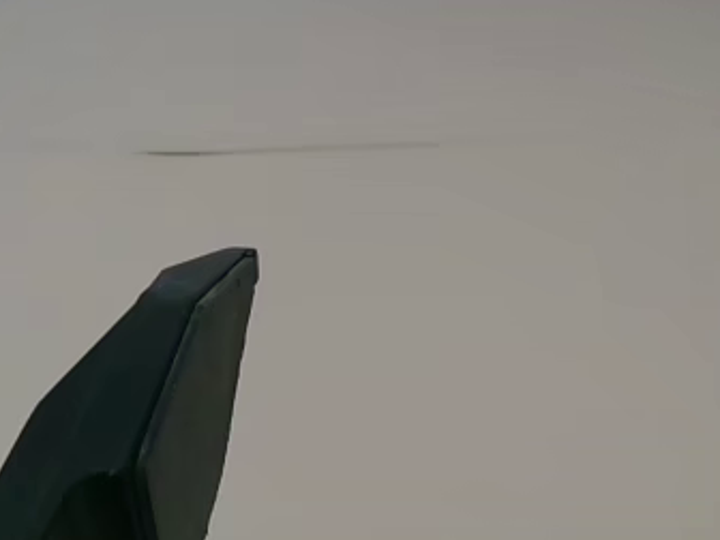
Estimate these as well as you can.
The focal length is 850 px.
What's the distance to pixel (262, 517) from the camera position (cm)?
Approximately 23.9 centimetres
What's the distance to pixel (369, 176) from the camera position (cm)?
Approximately 42.3 centimetres
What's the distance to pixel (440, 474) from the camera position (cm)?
Approximately 24.6 centimetres
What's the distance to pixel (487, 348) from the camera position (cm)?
Approximately 29.4 centimetres
